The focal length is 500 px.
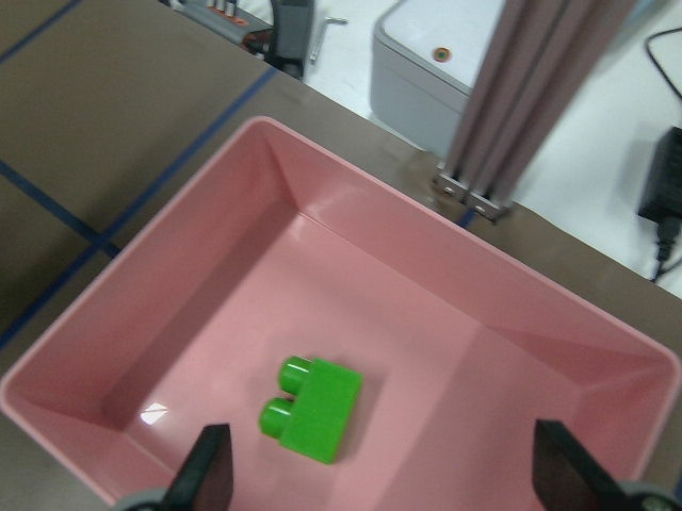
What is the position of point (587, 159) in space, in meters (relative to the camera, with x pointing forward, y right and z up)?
(0.553, 0.273, 0.108)

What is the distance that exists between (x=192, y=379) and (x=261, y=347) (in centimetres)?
5.7

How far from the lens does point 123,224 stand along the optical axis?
1.427ft

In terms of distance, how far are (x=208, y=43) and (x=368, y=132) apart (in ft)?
0.66

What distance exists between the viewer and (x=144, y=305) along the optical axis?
0.36 meters

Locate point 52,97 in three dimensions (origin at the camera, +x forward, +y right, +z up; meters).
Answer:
(0.489, -0.288, 0.157)

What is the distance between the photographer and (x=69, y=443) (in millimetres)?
282

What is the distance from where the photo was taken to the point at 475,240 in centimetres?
31.5

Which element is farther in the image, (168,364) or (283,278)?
(283,278)

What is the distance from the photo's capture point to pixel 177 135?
471mm

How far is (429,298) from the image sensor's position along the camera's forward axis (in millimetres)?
406

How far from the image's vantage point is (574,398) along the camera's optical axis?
37.6 cm

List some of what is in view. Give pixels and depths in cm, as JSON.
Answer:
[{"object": "green brick", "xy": [311, 408], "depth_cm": 33.8}, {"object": "aluminium post", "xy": [533, 96], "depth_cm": 30.1}]

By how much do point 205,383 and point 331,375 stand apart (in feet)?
0.34

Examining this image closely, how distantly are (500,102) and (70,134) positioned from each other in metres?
0.39

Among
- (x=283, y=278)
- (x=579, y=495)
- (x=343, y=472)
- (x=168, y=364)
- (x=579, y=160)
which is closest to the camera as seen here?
(x=579, y=495)

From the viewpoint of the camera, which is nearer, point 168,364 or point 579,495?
point 579,495

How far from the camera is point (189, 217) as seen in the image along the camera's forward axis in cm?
34.6
